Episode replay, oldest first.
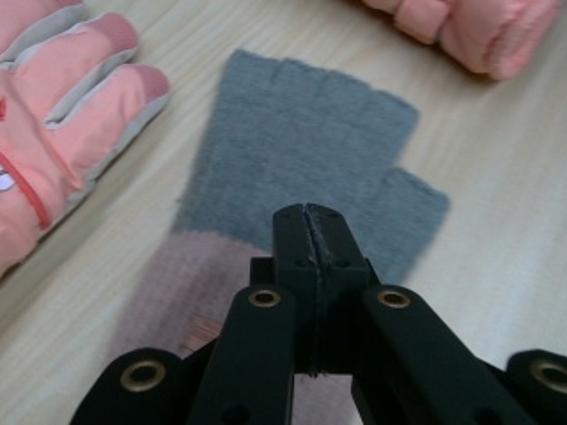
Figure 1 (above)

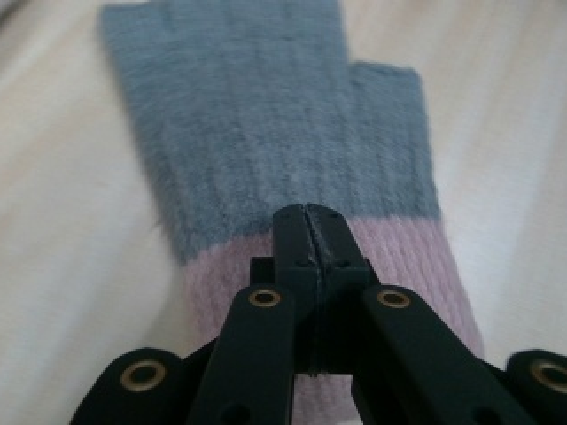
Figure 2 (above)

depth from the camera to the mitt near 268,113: 12.8 centimeters
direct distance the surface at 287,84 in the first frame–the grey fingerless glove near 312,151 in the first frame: 4.0 centimeters
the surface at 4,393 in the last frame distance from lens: 10.3 centimeters
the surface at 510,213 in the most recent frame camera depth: 14.3 centimeters
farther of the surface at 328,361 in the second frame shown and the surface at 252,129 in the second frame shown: the surface at 252,129 in the second frame shown
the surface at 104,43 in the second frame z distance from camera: 14.1 centimeters
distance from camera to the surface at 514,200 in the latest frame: 14.5 centimeters
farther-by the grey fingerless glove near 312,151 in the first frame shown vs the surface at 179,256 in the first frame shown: 2.4 centimeters
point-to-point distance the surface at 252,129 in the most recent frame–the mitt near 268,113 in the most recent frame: 0.9 centimeters
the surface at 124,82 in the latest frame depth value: 13.7 centimeters
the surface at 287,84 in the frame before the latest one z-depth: 18.9 centimeters
